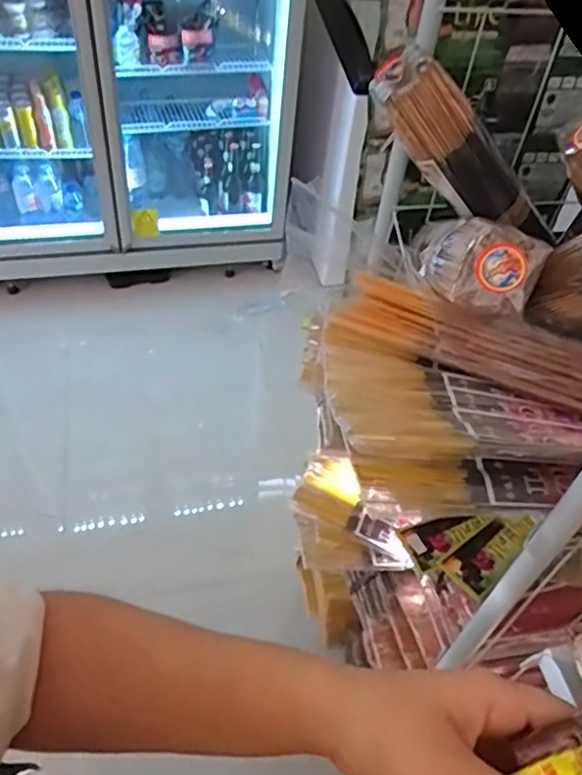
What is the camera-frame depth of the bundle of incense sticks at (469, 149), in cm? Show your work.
Opposite edges: (406, 47), (525, 233)
Physical size parallel to the image plane ~ 23.7 cm
Size in the image = sqrt((525 - 406)**2 + (233 - 47)**2) = 221 px
Focal length ~ 620 px
Distance from the camera = focal length * physical size / size in the image = 620 * 23.7 / 221 = 66.5 cm
